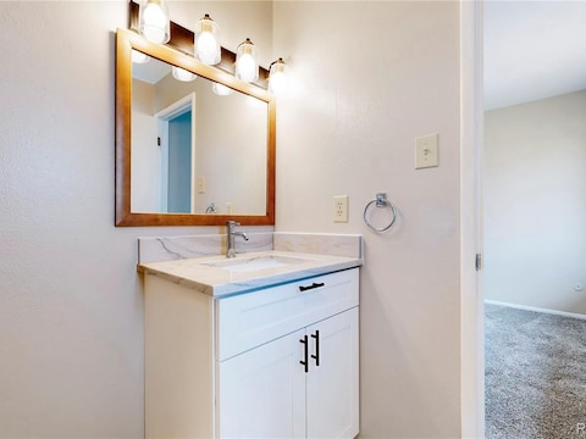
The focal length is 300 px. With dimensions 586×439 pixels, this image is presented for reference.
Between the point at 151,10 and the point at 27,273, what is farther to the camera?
the point at 151,10

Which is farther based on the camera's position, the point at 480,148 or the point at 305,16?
the point at 305,16

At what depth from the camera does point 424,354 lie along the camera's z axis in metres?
1.19

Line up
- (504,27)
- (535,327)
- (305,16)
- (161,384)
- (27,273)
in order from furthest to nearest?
(535,327)
(504,27)
(305,16)
(161,384)
(27,273)

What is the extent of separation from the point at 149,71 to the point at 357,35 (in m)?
0.90

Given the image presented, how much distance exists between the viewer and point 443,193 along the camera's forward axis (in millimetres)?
1146

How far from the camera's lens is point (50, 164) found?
89 centimetres

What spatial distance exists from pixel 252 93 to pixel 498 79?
267 cm

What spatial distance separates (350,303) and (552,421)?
1.24 m

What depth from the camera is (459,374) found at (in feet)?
3.65

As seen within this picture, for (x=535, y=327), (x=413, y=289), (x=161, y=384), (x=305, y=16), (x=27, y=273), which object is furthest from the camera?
(x=535, y=327)

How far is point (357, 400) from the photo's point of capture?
1313 mm

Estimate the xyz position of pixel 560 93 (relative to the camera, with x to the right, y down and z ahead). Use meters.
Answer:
(2.72, -1.29, 3.39)

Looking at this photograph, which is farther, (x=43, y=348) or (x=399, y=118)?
(x=399, y=118)

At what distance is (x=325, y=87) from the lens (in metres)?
1.45

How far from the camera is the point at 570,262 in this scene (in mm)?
3406

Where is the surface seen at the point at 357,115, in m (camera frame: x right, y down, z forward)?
(0.27, -0.45, 1.35)

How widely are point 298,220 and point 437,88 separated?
2.62 ft

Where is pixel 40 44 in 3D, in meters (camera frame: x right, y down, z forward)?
(-0.79, -0.55, 0.88)

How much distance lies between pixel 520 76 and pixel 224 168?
118 inches

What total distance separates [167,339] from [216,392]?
0.30 metres

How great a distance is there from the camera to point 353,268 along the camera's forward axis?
1292 mm

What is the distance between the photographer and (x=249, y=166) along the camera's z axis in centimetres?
157
